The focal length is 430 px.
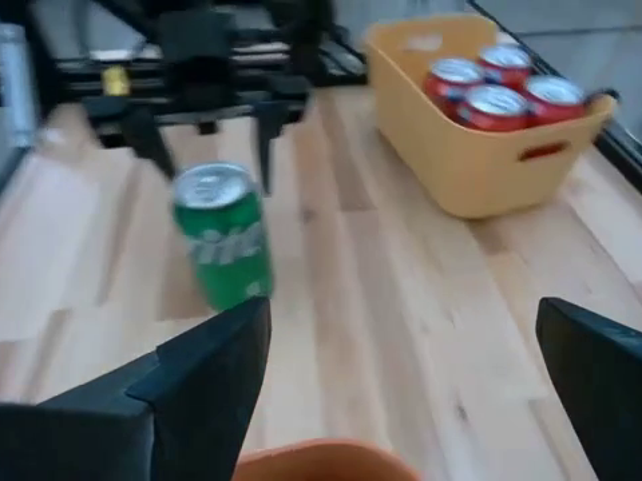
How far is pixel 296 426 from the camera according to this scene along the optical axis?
1.046 feet

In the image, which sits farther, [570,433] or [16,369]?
[16,369]

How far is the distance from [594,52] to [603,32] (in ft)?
1.458

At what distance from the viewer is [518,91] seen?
1.422 ft

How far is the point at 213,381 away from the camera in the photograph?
3.04 inches

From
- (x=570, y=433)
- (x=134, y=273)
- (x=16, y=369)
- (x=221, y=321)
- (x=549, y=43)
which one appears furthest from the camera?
(x=549, y=43)

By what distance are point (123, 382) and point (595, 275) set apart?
44.8cm

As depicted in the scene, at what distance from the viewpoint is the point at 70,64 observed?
0.690m

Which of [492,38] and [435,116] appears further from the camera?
[492,38]

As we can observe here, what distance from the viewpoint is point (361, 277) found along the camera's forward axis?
41.3cm

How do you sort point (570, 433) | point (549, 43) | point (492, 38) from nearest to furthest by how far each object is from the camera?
point (570, 433) < point (492, 38) < point (549, 43)

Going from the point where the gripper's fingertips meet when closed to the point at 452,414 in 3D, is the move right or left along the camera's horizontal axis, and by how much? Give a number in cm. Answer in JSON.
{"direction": "right", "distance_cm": 7.9}

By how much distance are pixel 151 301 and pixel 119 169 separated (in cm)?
21.9

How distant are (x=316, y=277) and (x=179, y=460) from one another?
13.72 inches

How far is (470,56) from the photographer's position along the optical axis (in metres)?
0.572

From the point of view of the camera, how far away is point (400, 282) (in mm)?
406

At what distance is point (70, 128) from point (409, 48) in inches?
18.37

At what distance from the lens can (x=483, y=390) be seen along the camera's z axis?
32.9cm

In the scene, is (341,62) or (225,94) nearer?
(225,94)

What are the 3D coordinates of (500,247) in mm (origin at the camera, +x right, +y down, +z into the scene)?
(186, 8, 431)

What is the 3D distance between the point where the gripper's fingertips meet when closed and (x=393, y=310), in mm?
284

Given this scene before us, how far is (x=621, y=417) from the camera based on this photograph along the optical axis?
0.235 feet

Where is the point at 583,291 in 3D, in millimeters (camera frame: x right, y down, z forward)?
(250, 49, 388)

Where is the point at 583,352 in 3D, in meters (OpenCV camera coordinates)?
(0.053, 0.023, 0.082)

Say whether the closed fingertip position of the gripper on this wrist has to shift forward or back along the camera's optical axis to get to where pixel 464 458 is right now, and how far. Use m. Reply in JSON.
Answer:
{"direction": "forward", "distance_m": 0.189}

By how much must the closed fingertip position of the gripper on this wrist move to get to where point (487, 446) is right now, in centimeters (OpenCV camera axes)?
(9.9, 13.0, 19.3)

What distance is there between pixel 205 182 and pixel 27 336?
210 mm
